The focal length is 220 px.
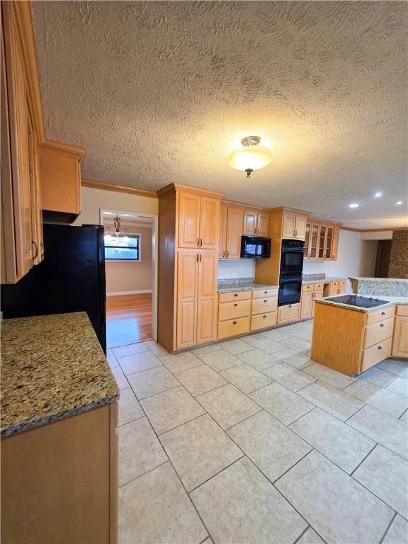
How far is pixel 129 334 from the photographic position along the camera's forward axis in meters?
3.93

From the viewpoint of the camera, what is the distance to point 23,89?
3.01 feet

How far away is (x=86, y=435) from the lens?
2.67 ft

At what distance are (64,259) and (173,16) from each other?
6.13 feet

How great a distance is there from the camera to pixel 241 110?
1.35 meters

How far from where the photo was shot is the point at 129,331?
406 centimetres

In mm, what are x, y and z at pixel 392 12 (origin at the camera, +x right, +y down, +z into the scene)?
(684, -944, 796)

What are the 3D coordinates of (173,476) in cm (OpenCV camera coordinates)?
(-20, 137, 146)

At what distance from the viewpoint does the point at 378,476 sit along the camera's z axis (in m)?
1.49

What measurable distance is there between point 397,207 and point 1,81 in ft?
17.3

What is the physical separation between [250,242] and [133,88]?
10.1ft

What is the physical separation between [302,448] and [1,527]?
180cm

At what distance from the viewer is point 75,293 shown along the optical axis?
207 centimetres

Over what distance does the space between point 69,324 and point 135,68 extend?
1.66m

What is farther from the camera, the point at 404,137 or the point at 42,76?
the point at 404,137

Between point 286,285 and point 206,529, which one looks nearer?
point 206,529

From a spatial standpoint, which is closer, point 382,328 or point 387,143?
point 387,143

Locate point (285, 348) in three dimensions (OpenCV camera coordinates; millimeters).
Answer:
(1298, 1219, 3471)

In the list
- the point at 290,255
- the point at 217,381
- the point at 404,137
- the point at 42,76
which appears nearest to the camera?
the point at 42,76

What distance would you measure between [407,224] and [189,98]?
7.07 m

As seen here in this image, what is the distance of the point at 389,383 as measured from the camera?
8.51ft

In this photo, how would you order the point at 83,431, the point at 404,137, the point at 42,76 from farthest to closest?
the point at 404,137
the point at 42,76
the point at 83,431

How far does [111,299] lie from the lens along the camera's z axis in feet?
21.5
